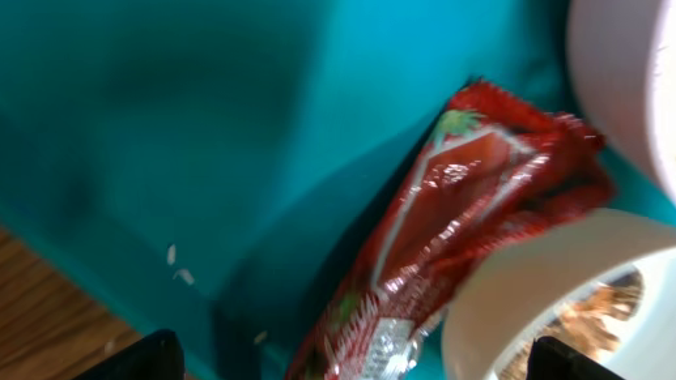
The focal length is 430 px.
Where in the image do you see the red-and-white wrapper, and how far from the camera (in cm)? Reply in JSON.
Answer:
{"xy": [462, 239], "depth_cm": 11.6}

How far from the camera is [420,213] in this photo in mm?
120

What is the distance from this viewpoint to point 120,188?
0.415 ft

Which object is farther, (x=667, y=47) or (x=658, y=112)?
(x=667, y=47)

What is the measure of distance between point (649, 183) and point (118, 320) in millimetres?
197

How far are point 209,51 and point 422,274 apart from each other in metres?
0.084

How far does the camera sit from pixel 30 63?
11.0cm

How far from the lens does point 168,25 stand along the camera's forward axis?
0.366 feet

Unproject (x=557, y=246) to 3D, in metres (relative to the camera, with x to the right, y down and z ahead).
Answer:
(0.067, 0.017, 0.125)

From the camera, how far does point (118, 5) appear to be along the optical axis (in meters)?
0.108

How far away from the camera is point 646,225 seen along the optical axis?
0.406 ft

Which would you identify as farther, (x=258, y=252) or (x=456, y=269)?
(x=258, y=252)

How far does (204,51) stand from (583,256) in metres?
0.119

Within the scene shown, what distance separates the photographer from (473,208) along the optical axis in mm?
114

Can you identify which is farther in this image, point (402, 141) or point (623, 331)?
point (623, 331)

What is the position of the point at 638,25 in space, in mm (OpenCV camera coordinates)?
(62, -34, 84)

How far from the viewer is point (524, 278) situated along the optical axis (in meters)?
0.121

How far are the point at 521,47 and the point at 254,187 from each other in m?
0.092
